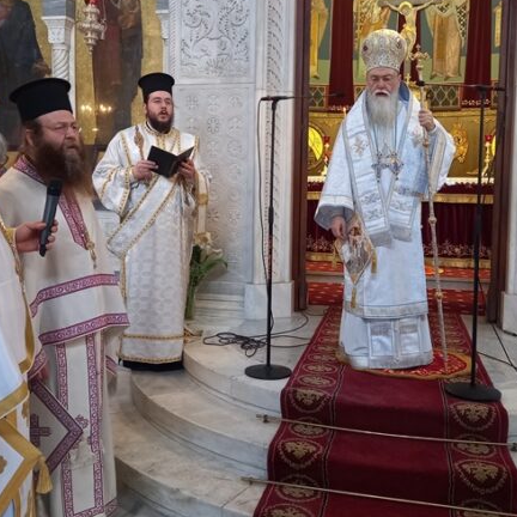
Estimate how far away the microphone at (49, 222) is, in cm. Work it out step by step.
Opposite edges: (55, 179), (44, 255)
Actual span across the view ≈ 24.2 cm
Span in pixels = sqrt((55 - 44)^2 + (255 - 179)^2) = 77 px
Focal length ≈ 650 px
Distance = focal length * actual span / span in pixels = 650 * 24.2 / 77 = 204.3 cm
